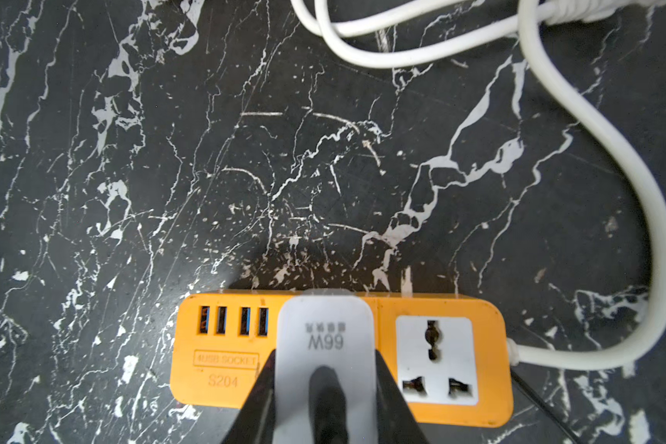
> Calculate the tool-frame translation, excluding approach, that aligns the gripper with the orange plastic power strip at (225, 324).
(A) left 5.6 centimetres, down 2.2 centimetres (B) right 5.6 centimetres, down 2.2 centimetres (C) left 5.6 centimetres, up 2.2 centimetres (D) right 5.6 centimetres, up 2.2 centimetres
(A)
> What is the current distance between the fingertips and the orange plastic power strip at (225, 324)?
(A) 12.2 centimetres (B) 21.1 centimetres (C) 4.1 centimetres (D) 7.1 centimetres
(D)
